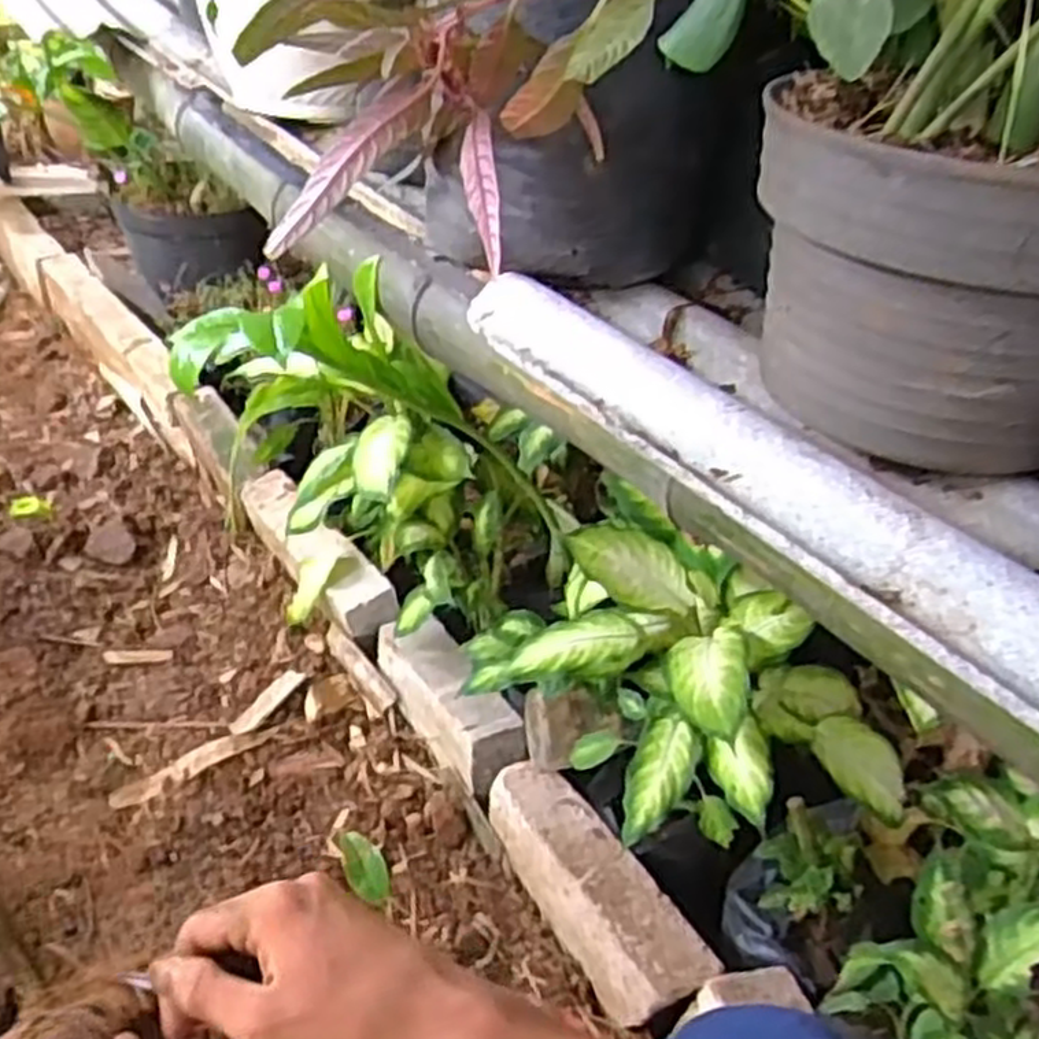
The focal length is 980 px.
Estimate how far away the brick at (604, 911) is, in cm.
104.8
